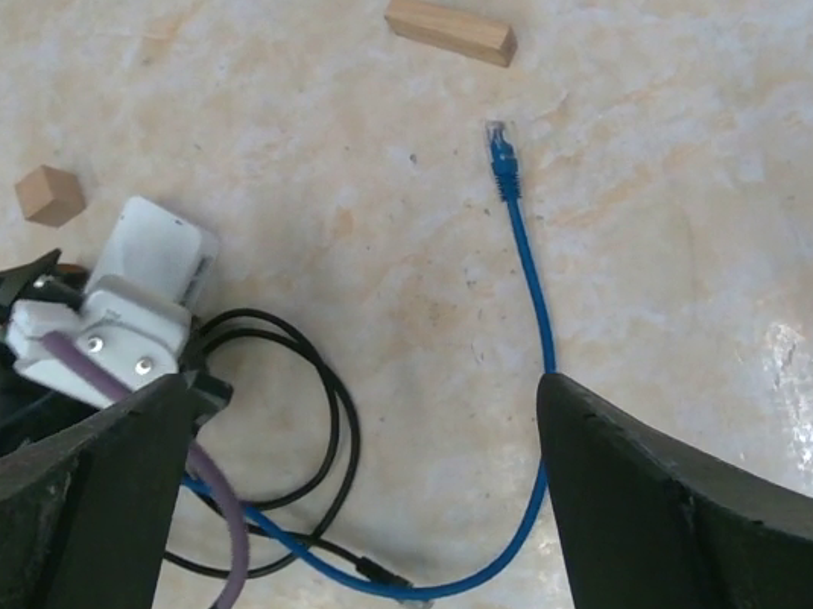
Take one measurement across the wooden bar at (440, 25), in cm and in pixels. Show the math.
Actual span ≈ 8.0 cm
Edges: (386, 9), (515, 48)
Apparent span = √((515 − 386)² + (48 − 9)²) = 135 px
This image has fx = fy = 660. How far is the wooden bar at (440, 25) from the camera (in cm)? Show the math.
Distance = focal length × actual span / apparent span = 660 × 8.0 / 135 = 39.1 cm
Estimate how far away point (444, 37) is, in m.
0.374
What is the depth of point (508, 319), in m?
0.360
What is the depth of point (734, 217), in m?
0.326
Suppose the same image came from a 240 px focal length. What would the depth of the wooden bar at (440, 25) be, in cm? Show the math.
Distance = focal length × actual span / apparent span = 240 × 8.0 / 135 = 14.2 cm
